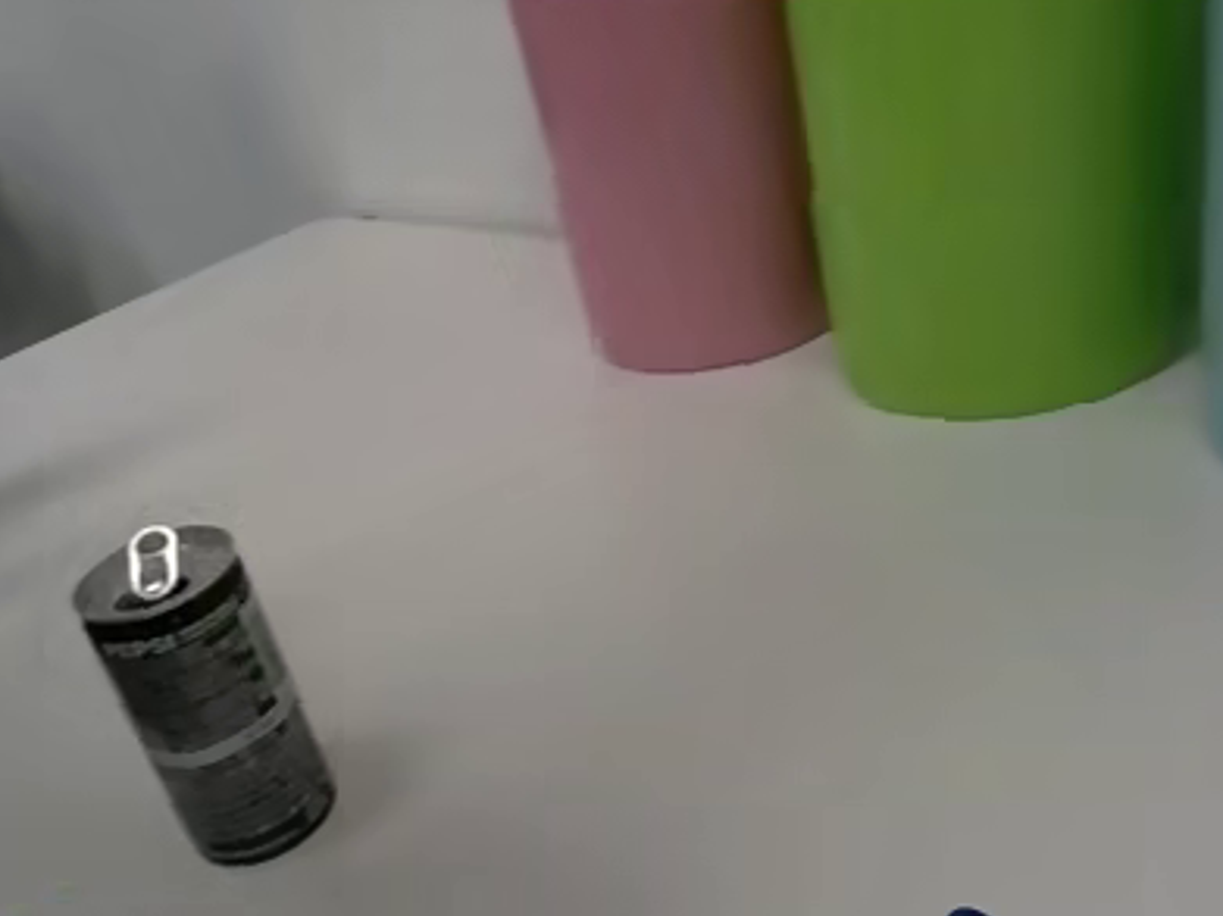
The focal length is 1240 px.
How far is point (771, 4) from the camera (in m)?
0.57
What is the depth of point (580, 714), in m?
0.43
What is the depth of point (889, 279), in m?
0.53
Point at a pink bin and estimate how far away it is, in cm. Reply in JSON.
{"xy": [658, 64], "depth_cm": 58.0}
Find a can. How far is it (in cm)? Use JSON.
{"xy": [182, 636], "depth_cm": 36.1}
